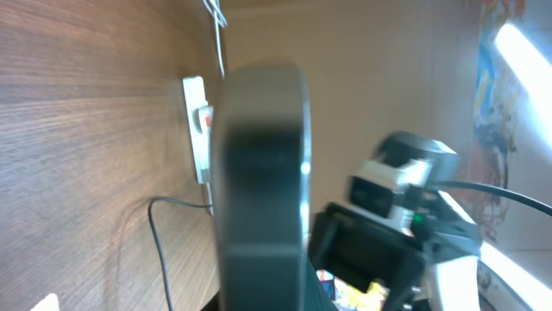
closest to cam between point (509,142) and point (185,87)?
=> point (185,87)
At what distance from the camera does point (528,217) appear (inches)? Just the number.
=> 103.6
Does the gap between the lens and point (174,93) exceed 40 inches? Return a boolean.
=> False
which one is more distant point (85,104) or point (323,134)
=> point (323,134)
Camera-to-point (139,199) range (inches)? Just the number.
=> 13.3
